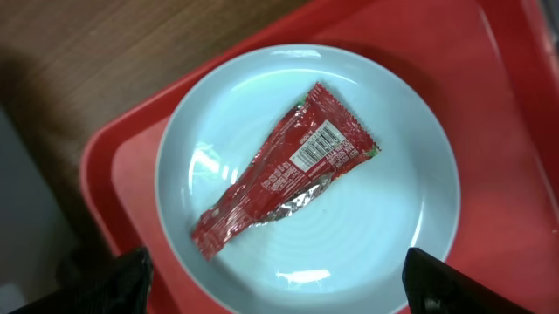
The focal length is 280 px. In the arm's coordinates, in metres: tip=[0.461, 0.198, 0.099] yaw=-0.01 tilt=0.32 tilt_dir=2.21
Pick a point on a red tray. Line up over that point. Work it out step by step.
Red tray: pixel (466, 48)
Where the gripper would land: (304, 188)
Gap right in the image ≈ 0.088 m
Gap up in the image ≈ 0.084 m
Image right, in the arm's axes = (cos(yaw), sin(yaw)) = (cos(-0.01), sin(-0.01)) = (1.000, -0.010)
Image up, in the arm's axes = (-sin(yaw), cos(yaw)) = (0.010, 1.000)
Move = gap right × image right + gap up × image up = 0.088 × (1.000, -0.010) + 0.084 × (0.010, 1.000) = (0.089, 0.083) m
New position = tip + move = (0.461, 0.198) + (0.089, 0.083) = (0.550, 0.281) m
Distance to move = √(0.089² + 0.083²) = 0.122 m
Lined up before moving (within 0.02 m)? 0.122 ≥ 0.02, so no
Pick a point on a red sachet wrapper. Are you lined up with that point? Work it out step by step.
Red sachet wrapper: pixel (319, 143)
Where the gripper would land: (304, 188)
Gap right in the image ≈ 0.008 m
Gap up in the image ≈ 0.028 m
Image right, in the arm's axes = (cos(yaw), sin(yaw)) = (cos(-0.01), sin(-0.01)) = (1.000, -0.010)
Image up, in the arm's axes = (-sin(yaw), cos(yaw)) = (0.010, 1.000)
Move = gap right × image right + gap up × image up = 0.008 × (1.000, -0.010) + 0.028 × (0.010, 1.000) = (0.008, 0.028) m
New position = tip + move = (0.461, 0.198) + (0.008, 0.028) = (0.469, 0.226) m
Distance to move = √(0.008² + 0.028²) = 0.029 m
Lined up (within 0.02 m)? 0.029 ≥ 0.02, so no
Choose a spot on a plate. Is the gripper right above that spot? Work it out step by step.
Plate: pixel (315, 262)
Where the gripper would land: (304, 188)
Gap right in the image ≈ 0.008 m
Gap up in the image ≈ -0.056 m
Image right, in the arm's axes = (cos(yaw), sin(yaw)) = (cos(-0.01), sin(-0.01)) = (1.000, -0.010)
Image up, in the arm's axes = (-sin(yaw), cos(yaw)) = (0.010, 1.000)
Move = gap right × image right + gap up × image up = 0.008 × (1.000, -0.010) + (-0.056) × (0.010, 1.000) = (0.007, -0.056) m
New position = tip + move = (0.461, 0.198) + (0.007, -0.056) = (0.468, 0.142) m
Distance to move = √(0.007² + (-0.056)²) = 0.056 m
Lined up (within 0.02 m)? 0.056 ≥ 0.02, so no
